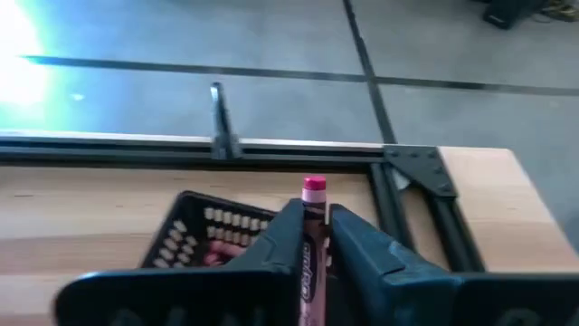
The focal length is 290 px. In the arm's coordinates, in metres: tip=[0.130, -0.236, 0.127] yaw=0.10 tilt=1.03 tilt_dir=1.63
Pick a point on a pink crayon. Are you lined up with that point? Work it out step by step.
Pink crayon: at (313, 222)
Spot straight below the gripper: (322, 212)
Offset right in the picture ≈ -0.004 m
Offset up in the picture ≈ -0.007 m
Picture right, in the arm's axes = (cos(yaw), sin(yaw)) = (cos(0.10), sin(0.10)) = (0.995, 0.100)
Picture up, in the arm's axes = (-sin(yaw), cos(yaw)) = (-0.100, 0.995)
Move = offset right × picture right + offset up × picture up = -0.004 × (0.995, 0.100) + (-0.007) × (-0.100, 0.995) = (-0.003, -0.007) m
Goal = tip + move = (0.130, -0.236) + (-0.003, -0.007) = (0.127, -0.243) m
Length of the move = √((-0.003)² + (-0.007)²) = 0.008 m
Lined up (within 0.02 m)? 0.008 < 0.02, so yes
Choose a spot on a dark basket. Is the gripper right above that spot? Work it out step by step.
Dark basket: at (203, 234)
Spot straight below the gripper: (322, 212)
Offset right in the picture ≈ -0.075 m
Offset up in the picture ≈ 0.047 m, after correcting for the viewing angle (in raw pixels, the point is below the landing spot)
Picture right, in the arm's axes = (cos(yaw), sin(yaw)) = (cos(0.10), sin(0.10)) = (0.995, 0.100)
Picture up, in the arm's axes = (-sin(yaw), cos(yaw)) = (-0.100, 0.995)
Move = offset right × picture right + offset up × picture up = -0.075 × (0.995, 0.100) + 0.047 × (-0.100, 0.995) = (-0.079, 0.039) m
Goal = tip + move = (0.130, -0.236) + (-0.079, 0.039) = (0.051, -0.197) m
Length of the move = √((-0.079)² + 0.039²) = 0.088 m
Lined up (within 0.02 m)? 0.088 ≥ 0.02, so no
